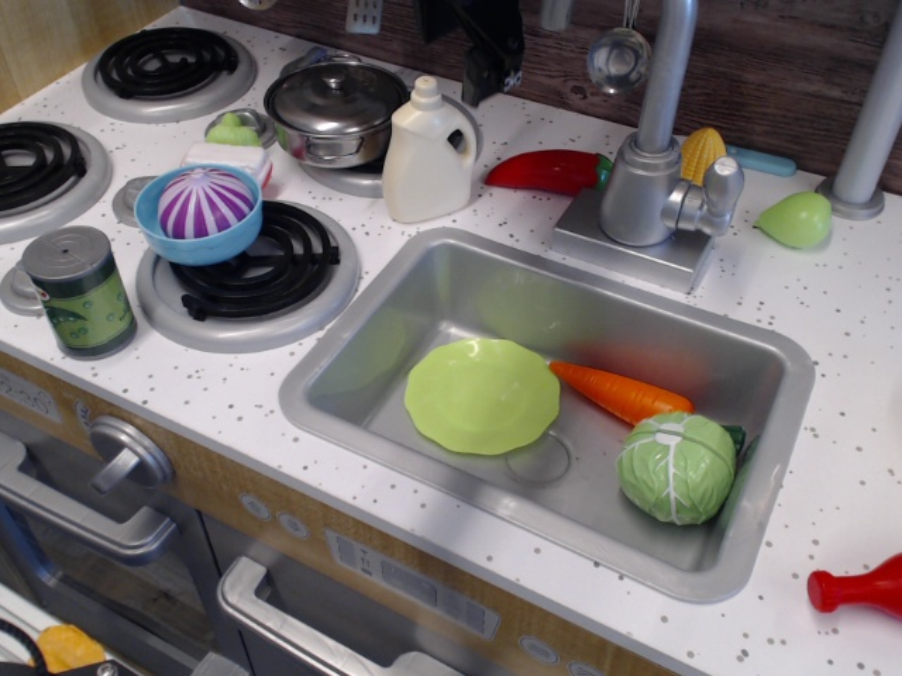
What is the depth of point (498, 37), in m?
0.433
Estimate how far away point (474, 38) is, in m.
0.459
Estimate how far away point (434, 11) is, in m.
0.490
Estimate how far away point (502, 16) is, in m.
0.438
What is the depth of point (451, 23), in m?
0.508
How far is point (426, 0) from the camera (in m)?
0.478
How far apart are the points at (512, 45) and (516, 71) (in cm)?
1.9
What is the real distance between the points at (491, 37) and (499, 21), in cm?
1.1
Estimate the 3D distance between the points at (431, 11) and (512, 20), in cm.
7.1
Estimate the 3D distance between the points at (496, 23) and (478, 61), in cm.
2.1
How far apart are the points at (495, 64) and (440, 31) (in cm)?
7.7
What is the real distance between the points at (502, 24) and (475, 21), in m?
0.014
